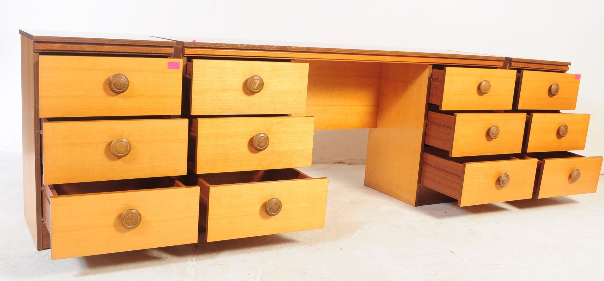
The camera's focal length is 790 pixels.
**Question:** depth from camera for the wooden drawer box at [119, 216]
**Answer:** The wooden drawer box at [119, 216] appears at a camera distance of 2.10 metres.

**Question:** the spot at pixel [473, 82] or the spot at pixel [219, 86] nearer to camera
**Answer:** Of the spot at pixel [473, 82] and the spot at pixel [219, 86], the one in front from the camera's view is the spot at pixel [219, 86].

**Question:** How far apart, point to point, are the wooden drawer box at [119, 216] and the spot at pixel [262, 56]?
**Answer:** The estimated distance from the spot at pixel [262, 56] to the wooden drawer box at [119, 216] is 0.62 metres.

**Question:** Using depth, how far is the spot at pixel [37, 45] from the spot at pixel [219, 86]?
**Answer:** The direct distance between the spot at pixel [37, 45] and the spot at pixel [219, 86] works out to 0.50 metres.

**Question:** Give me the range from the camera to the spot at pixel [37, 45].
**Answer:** The distance from the camera to the spot at pixel [37, 45] is 2.04 metres.

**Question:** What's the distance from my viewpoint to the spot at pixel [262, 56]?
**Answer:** In this image, the depth of the spot at pixel [262, 56] is roughly 2.33 metres.

